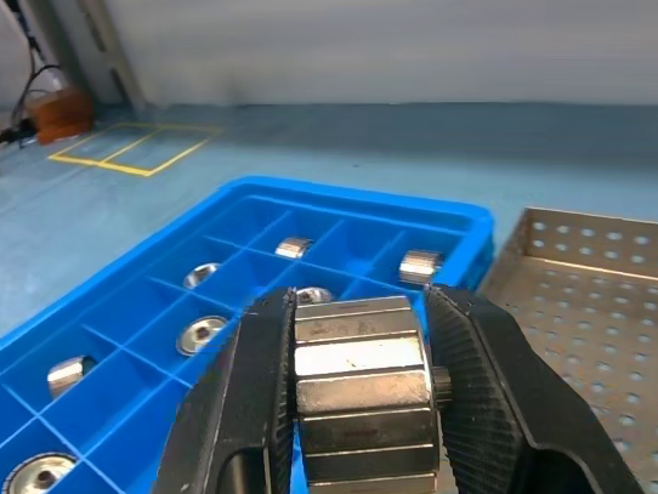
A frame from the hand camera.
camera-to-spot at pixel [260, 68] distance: 77.7cm
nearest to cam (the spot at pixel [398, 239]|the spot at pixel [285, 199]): the spot at pixel [398, 239]
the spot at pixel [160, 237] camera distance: 35.8cm
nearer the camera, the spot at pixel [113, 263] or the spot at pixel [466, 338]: the spot at pixel [466, 338]
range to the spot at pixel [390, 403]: 7.6cm
